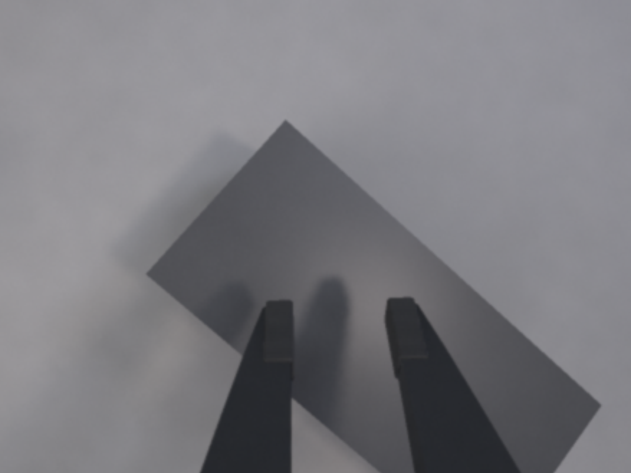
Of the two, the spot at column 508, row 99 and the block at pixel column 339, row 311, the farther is the spot at column 508, row 99.
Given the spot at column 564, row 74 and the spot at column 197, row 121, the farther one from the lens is the spot at column 564, row 74.
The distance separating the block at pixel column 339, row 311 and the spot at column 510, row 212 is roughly 0.12 m.
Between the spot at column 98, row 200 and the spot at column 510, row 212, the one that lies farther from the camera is the spot at column 510, row 212.
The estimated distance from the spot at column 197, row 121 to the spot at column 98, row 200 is 0.05 m.
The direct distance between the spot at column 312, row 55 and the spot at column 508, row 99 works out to 0.09 m.
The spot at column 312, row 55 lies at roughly 0.22 m from the camera.
